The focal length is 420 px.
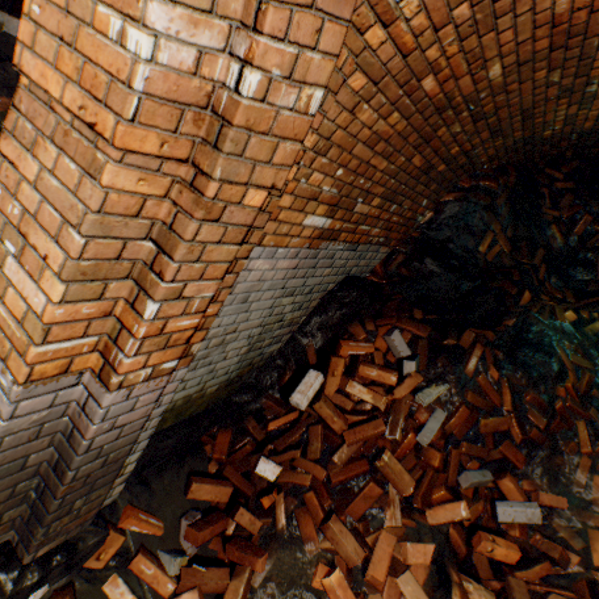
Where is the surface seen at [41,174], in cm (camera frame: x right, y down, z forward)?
(-94, -46, 151)

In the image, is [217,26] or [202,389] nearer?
[217,26]

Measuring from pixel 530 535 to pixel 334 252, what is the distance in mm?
2741

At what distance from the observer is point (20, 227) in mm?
1594

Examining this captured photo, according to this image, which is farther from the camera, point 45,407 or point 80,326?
point 45,407

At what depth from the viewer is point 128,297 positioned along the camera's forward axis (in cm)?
175

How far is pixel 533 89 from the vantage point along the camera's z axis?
2.98 metres

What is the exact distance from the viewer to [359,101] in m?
2.13

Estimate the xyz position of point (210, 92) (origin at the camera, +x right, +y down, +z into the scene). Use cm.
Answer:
(-30, -70, 136)

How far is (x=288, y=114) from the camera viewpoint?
150 centimetres

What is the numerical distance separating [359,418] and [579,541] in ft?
6.08

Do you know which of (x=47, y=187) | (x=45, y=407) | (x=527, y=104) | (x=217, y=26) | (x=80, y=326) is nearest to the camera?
(x=217, y=26)

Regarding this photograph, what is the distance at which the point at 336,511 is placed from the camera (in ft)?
10.4

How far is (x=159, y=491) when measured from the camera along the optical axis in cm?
308

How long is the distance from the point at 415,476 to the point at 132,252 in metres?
2.82

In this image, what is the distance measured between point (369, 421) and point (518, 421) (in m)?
1.36

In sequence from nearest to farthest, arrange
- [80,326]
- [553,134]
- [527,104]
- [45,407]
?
[80,326] → [45,407] → [527,104] → [553,134]

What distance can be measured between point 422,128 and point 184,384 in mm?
2446

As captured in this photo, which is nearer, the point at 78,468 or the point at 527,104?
the point at 78,468

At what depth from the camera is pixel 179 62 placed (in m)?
1.22

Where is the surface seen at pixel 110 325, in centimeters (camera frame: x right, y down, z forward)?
(-79, 10, 181)

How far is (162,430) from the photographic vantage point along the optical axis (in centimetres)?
315

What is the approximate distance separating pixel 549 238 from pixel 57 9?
18.3 ft
